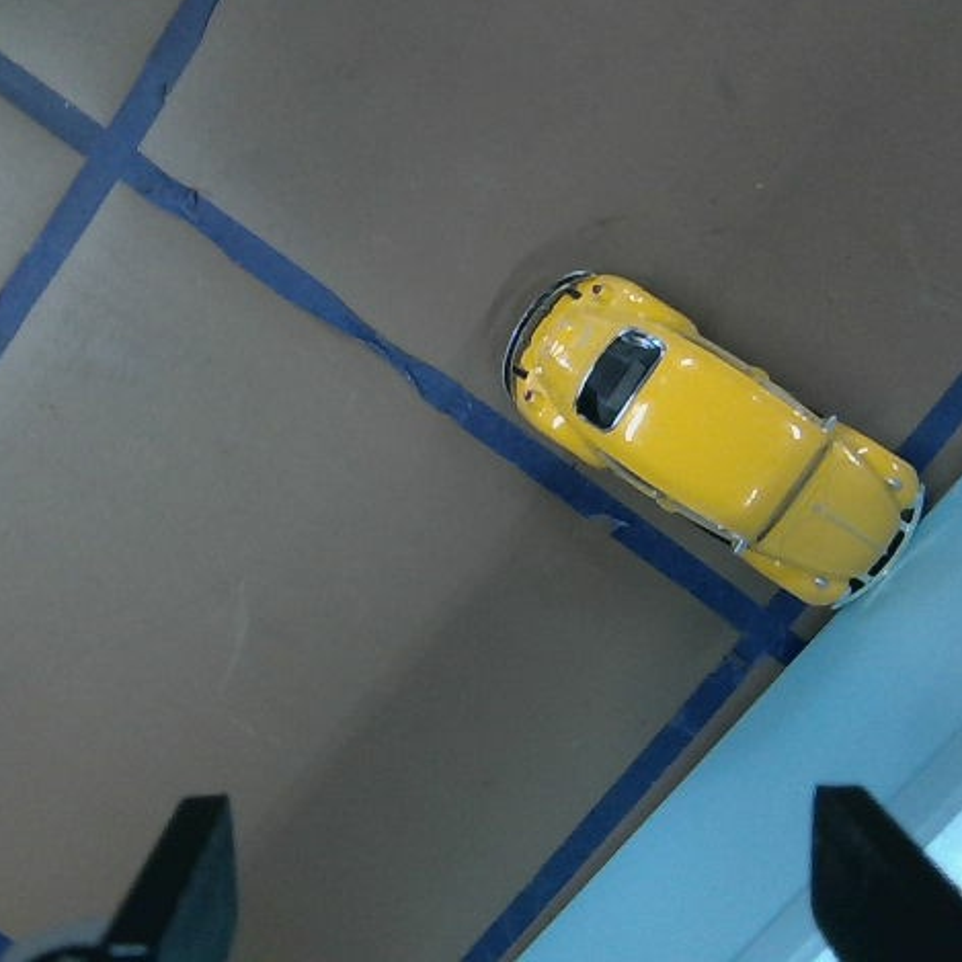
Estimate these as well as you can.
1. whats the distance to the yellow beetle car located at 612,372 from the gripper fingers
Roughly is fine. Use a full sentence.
The yellow beetle car located at 612,372 sits 5 inches from the gripper's fingertips.
